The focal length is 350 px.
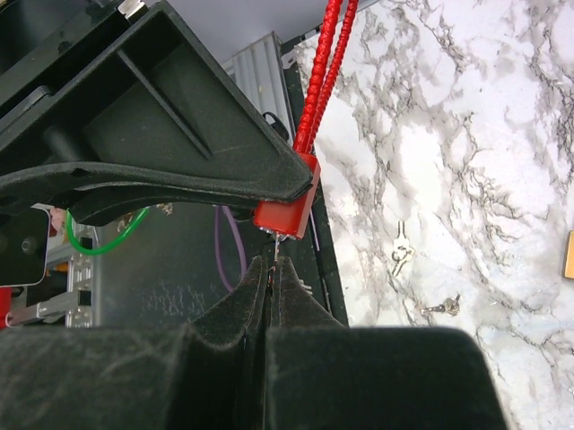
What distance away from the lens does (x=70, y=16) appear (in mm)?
142

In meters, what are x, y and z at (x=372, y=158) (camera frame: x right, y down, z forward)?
(0.119, -0.084, 0.503)

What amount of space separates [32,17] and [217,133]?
3.64 inches

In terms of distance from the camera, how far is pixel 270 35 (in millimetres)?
657

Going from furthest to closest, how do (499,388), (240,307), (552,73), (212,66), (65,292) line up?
(65,292)
(552,73)
(499,388)
(212,66)
(240,307)

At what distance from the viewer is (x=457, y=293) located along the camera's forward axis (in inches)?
16.24

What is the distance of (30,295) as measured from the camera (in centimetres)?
82.7

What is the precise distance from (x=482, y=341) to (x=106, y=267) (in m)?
0.684

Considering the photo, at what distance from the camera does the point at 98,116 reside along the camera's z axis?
13.3 cm

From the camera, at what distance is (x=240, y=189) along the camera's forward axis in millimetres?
124

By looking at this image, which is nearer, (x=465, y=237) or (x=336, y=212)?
(x=465, y=237)

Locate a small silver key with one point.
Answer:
[277, 249]

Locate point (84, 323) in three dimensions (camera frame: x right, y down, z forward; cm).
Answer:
(-41.7, 21.8, 71.0)

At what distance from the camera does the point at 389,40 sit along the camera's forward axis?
534mm

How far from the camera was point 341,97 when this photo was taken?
551mm

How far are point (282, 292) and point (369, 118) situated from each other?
46.7 centimetres

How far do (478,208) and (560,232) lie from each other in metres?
0.085

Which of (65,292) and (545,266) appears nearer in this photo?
(545,266)
